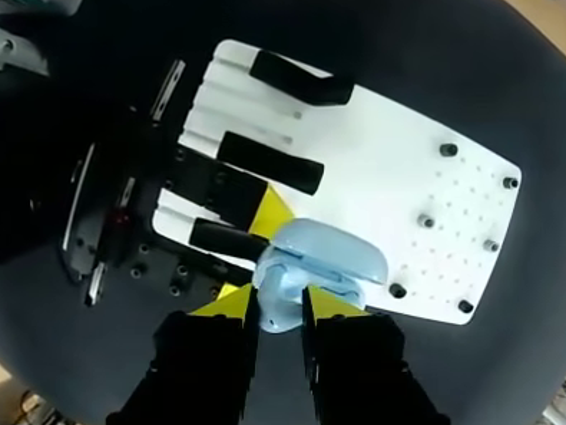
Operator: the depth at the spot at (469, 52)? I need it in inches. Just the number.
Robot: 8.4
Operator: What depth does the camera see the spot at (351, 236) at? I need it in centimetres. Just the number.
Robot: 11.1
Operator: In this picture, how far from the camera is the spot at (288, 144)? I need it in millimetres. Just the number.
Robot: 214
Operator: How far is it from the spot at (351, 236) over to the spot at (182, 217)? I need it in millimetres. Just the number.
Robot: 147
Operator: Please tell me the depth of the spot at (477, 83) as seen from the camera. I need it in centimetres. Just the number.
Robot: 21.7
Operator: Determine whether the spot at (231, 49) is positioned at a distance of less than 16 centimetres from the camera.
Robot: nope
